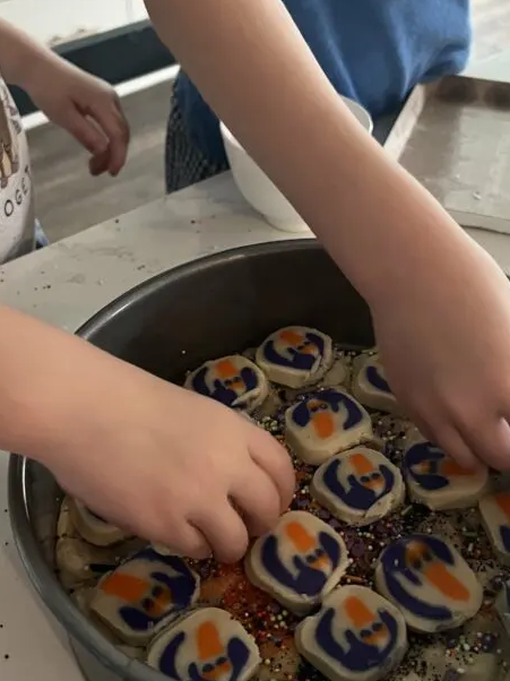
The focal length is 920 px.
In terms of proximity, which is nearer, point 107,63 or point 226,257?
point 226,257

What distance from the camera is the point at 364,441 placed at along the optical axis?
570mm

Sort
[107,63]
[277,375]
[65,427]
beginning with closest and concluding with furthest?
1. [65,427]
2. [277,375]
3. [107,63]

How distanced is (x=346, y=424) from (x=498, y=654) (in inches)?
6.5

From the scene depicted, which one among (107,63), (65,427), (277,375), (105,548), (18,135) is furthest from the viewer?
(107,63)

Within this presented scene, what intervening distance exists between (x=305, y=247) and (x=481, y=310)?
18 cm

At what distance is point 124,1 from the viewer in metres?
2.06

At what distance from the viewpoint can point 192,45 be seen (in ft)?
1.63

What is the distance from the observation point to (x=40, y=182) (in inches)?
73.6

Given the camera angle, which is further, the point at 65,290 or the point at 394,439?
the point at 65,290

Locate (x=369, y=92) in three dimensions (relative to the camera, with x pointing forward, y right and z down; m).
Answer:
(0.81, 0.10, -0.22)

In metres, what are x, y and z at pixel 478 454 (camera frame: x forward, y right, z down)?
(0.45, 0.11, 0.06)

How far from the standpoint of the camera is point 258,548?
1.62 ft

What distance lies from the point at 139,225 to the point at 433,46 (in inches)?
12.4

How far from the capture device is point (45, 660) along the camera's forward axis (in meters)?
0.47

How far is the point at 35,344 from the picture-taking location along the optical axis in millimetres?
406

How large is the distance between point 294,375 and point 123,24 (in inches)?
66.1

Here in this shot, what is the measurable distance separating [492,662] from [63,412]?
0.25m

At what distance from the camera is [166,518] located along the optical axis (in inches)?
15.9

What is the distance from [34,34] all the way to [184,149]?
1.21 metres

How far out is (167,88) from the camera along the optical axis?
213 centimetres

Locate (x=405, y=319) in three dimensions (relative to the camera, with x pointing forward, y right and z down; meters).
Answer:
(0.43, 0.07, -0.01)

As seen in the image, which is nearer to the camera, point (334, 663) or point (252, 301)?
point (334, 663)
